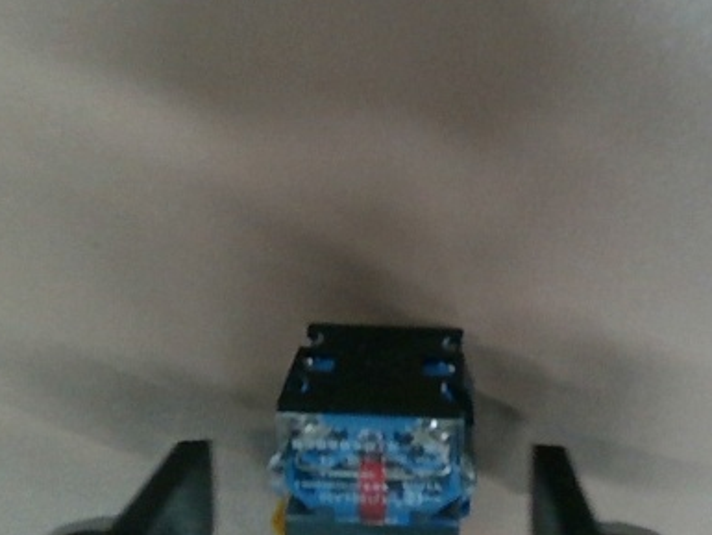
### Is the point at (662, 524) nearer to the camera than the point at (505, 282), or the other way round?
It's the point at (505, 282).

### Which is further off, the point at (662, 419) or the point at (376, 452)?
The point at (662, 419) is the farther one.

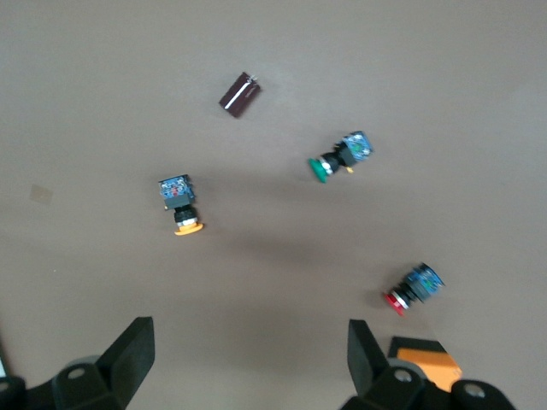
### Which is further off, the point at (398, 151) or the point at (70, 334)?
The point at (70, 334) is the farther one.

